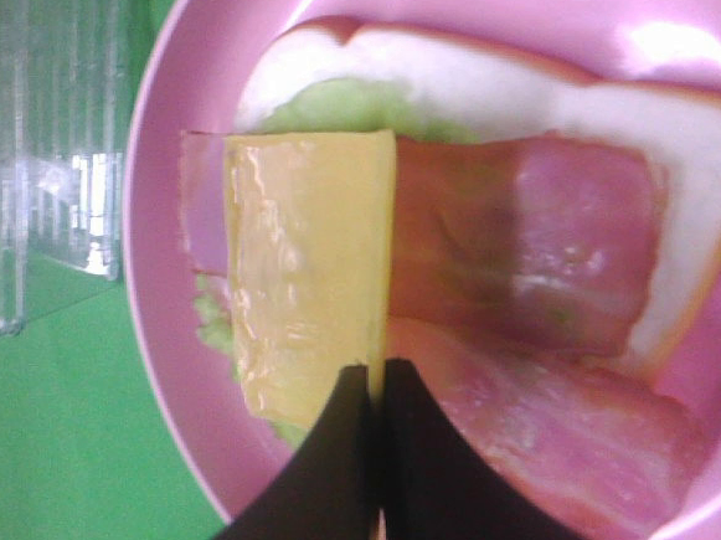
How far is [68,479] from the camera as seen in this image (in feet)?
1.016

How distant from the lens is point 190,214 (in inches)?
7.10

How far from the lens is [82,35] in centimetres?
23.9

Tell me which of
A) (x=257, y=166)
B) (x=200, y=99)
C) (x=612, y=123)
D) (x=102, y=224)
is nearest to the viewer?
(x=612, y=123)

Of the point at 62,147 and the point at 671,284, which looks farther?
the point at 62,147

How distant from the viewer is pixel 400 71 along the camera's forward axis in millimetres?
145

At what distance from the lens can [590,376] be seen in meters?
0.133

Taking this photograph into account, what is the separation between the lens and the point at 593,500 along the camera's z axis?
0.464ft

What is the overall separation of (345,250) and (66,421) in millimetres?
227

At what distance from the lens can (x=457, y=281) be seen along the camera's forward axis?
0.139 meters

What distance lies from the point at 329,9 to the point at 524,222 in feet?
0.275

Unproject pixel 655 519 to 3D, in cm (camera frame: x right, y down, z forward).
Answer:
(6.5, 5.5, 13.9)

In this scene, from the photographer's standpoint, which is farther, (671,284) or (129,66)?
(129,66)

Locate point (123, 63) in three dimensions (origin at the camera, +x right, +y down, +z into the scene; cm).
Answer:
(-8.8, -7.7, 23.0)

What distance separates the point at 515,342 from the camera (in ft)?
0.452

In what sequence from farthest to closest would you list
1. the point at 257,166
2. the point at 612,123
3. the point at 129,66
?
1. the point at 129,66
2. the point at 257,166
3. the point at 612,123

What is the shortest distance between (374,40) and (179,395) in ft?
0.416

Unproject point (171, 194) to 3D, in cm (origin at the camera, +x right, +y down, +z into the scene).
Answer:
(-6.0, -2.4, 19.9)

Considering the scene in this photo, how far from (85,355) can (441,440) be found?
236 millimetres

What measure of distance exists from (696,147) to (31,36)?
10.02 inches

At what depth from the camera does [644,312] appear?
0.417 feet

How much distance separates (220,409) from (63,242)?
0.390 ft

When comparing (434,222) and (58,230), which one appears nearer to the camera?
(434,222)
